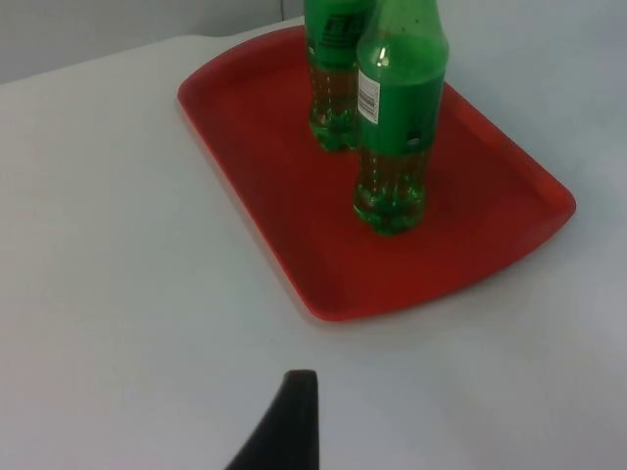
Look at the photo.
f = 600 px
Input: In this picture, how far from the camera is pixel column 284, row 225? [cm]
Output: 52.3 cm
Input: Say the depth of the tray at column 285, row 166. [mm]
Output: 572 mm
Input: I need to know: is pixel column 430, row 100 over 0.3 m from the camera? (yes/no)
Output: yes
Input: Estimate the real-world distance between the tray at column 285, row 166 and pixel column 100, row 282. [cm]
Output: 19.7 cm
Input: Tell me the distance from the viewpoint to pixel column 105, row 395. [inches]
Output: 16.8 in
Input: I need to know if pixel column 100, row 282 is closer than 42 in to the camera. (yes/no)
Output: yes
